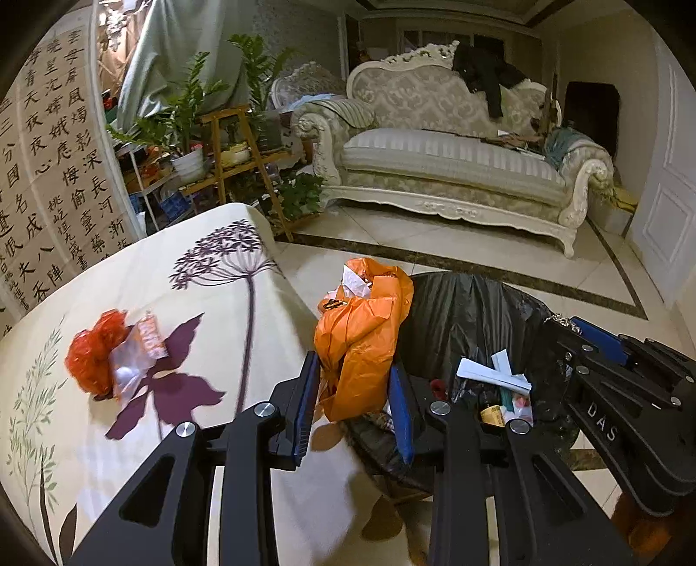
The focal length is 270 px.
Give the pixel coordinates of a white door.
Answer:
(670, 209)

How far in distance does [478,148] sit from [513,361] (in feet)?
4.20

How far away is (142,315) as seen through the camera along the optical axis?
0.661ft

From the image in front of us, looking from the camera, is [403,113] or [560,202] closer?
[560,202]

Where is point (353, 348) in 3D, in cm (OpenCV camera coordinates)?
(0.1, 2.3, 10.8)

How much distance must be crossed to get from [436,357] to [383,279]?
0.778 feet

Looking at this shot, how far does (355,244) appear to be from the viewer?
137.0 centimetres

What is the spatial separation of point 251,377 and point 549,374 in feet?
1.01

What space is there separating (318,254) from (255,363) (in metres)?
1.18

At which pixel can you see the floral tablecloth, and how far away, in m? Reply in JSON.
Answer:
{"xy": [209, 331], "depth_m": 0.184}

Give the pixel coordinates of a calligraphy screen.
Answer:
[48, 174]

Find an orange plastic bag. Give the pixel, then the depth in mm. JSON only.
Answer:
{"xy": [363, 331], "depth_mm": 108}

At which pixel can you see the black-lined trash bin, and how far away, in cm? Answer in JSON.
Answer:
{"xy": [461, 301], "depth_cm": 32.8}

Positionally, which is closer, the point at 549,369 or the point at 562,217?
the point at 549,369

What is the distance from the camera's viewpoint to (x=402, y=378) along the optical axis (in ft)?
0.31

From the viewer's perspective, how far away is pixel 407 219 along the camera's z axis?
59.63 inches

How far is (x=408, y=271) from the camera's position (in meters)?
1.19

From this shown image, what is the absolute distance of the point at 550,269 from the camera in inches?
45.07

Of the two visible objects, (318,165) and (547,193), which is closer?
(547,193)

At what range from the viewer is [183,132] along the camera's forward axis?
853 millimetres

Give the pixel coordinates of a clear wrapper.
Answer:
(130, 368)

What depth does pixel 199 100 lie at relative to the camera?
80.4 cm

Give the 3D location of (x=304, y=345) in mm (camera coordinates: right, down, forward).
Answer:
(-32, 36, 178)
